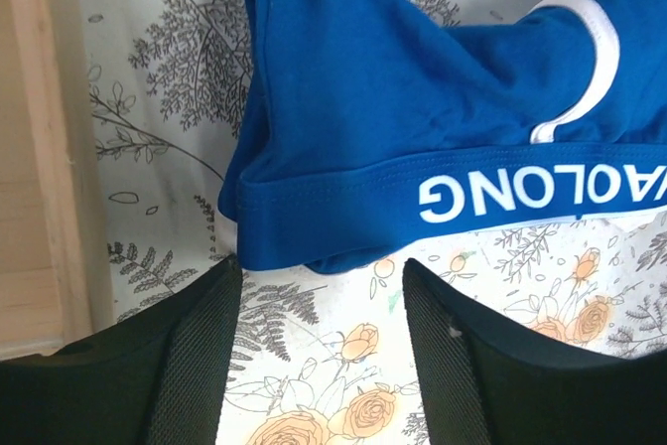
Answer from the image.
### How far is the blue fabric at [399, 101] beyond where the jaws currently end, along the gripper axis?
3.1 cm

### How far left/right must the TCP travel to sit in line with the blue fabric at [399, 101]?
Right 2.4 cm

